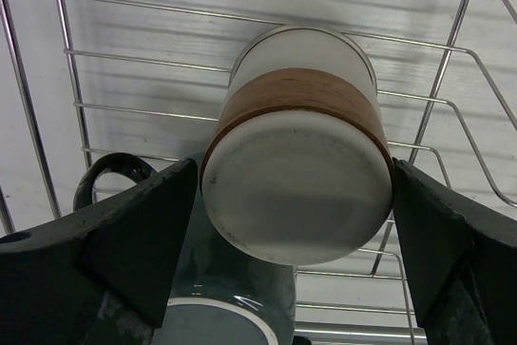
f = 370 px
Which lateral direction should the end effector move to get clear of the rack at (x=364, y=332)?
Left.
When the dark mug at (x=233, y=298) is moved to the rack at (x=364, y=332), does it go right or left in the photo?
Right.
The rack at (x=364, y=332) is fixed. To meet it, should the dark mug at (x=233, y=298) go farther from the camera or closer to the camera? Reply with one of those two words.
Farther.
